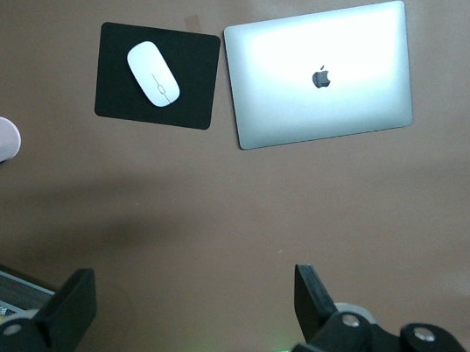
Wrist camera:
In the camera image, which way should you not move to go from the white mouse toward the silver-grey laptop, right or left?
Left
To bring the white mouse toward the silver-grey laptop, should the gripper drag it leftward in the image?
No
